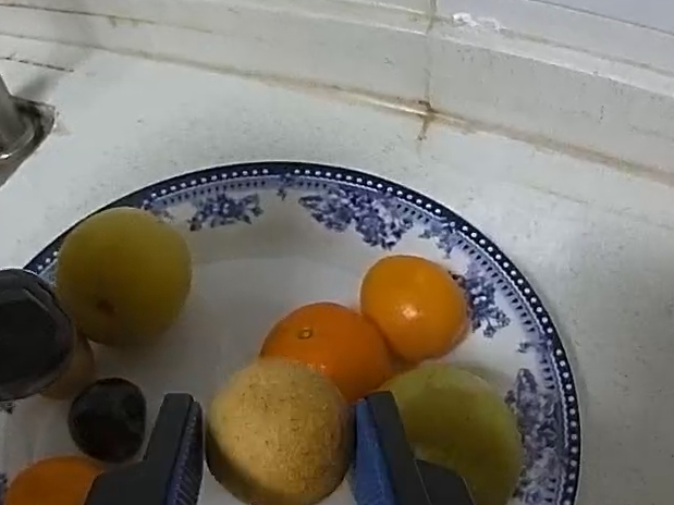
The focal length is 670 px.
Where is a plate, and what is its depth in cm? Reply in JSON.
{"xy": [281, 236], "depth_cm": 26.3}
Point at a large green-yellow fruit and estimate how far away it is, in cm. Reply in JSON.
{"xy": [457, 423], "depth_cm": 16.3}
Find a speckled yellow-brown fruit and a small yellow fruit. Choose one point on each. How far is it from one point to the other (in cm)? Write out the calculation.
Speckled yellow-brown fruit: at (276, 423), depth ≈ 11.0 cm
Small yellow fruit: at (124, 271), depth ≈ 22.1 cm
Difference in the image plane ≈ 5.4 cm
Depth difference = 22.1 − 11.0 = 11.1 cm
Straight-line distance = √(difference in the image plane² + depth difference²) = √(5.4² + 11.1²) = 12.3 cm
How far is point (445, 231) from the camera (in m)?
0.246
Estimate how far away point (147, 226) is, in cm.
23.1
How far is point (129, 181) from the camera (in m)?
0.310
